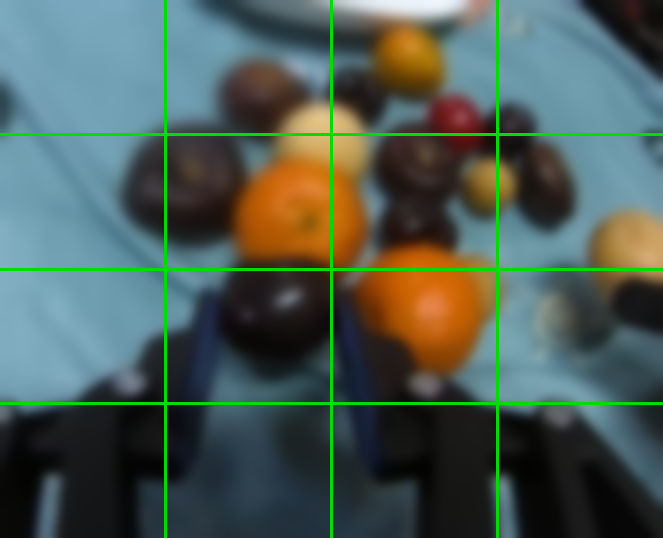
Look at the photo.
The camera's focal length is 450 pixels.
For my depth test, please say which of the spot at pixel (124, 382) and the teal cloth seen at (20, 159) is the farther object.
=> teal cloth seen at (20, 159)
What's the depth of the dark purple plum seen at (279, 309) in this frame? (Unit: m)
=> 0.109
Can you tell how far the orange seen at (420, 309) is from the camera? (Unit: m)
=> 0.127
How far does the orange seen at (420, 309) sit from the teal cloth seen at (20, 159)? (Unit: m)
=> 0.160
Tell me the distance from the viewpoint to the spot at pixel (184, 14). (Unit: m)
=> 0.213
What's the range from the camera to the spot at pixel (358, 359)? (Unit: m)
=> 0.096
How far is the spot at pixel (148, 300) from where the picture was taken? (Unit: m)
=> 0.140
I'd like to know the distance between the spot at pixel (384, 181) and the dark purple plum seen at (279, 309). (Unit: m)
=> 0.097
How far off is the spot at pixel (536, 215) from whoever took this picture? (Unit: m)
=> 0.209
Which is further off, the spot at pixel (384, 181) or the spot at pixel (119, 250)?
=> spot at pixel (384, 181)
